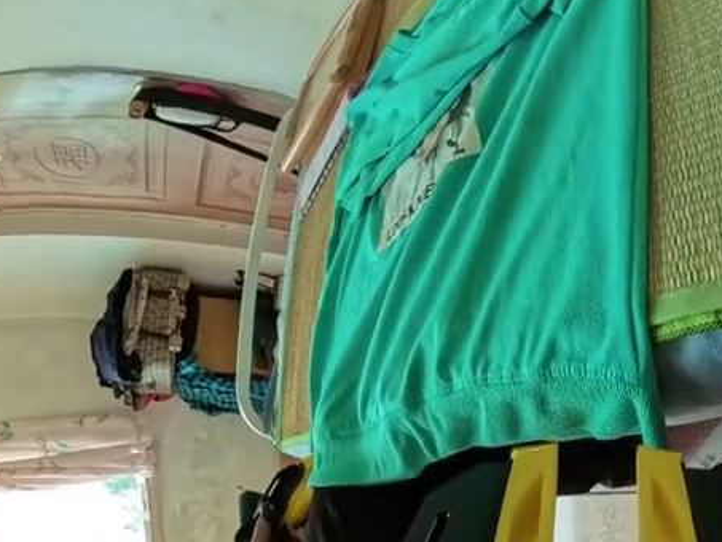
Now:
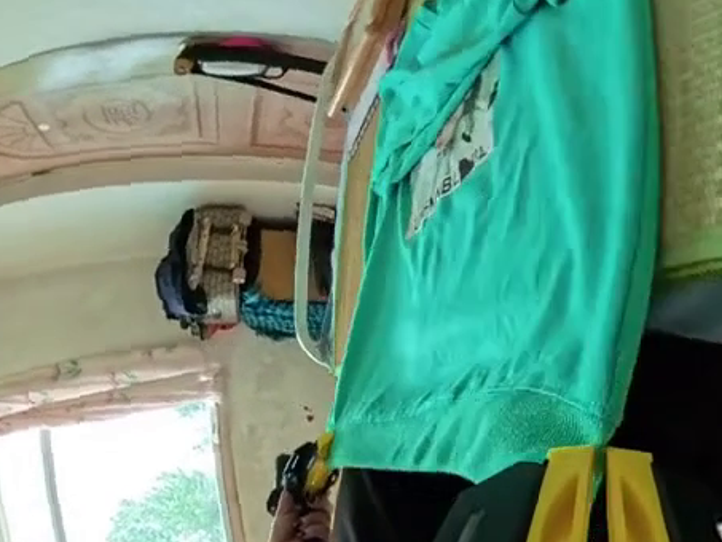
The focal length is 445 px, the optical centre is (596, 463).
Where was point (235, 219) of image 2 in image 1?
[173, 283]
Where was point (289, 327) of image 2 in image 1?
[226, 401]
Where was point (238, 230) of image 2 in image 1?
[176, 295]
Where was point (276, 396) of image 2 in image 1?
[211, 473]
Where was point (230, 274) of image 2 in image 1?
[166, 342]
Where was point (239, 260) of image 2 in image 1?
[176, 327]
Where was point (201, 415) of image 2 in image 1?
[131, 492]
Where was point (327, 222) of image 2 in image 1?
[269, 292]
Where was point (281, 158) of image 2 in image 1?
[224, 221]
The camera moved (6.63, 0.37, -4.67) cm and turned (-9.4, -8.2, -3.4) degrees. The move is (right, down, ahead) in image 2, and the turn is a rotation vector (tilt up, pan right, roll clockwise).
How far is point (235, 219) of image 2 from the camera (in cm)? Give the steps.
Same point in image 1: (173, 283)
Lens distortion: too large to triangulate
Depth ≈ 143.2 cm
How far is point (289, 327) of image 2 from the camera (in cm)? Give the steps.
Same point in image 1: (226, 401)
Lens distortion: too large to triangulate
Depth ≈ 201.6 cm
